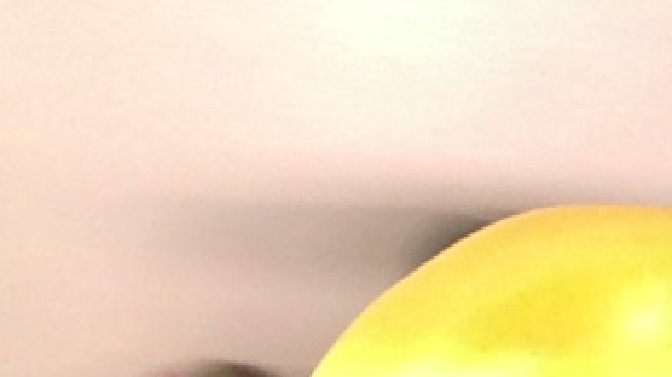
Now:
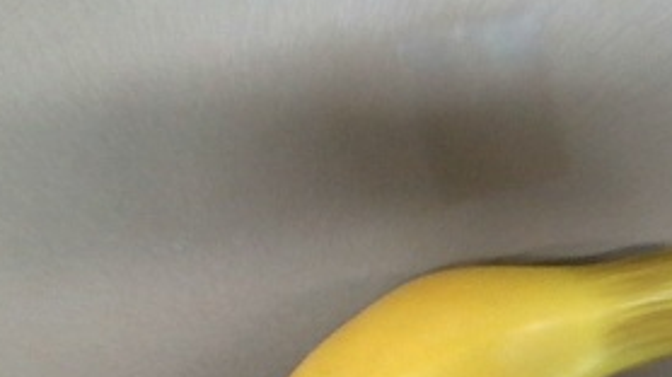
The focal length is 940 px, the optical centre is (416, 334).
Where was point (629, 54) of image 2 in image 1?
out of view
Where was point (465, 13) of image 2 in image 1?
out of view
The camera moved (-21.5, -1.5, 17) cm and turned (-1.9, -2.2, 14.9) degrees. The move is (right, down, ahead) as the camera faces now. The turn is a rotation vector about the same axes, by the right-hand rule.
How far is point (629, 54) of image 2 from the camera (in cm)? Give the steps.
In image 1: out of view, so can't triangulate
Depth ≈ 15.8 cm
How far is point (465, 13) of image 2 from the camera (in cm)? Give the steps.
In image 1: out of view, so can't triangulate
Depth ≈ 15.7 cm
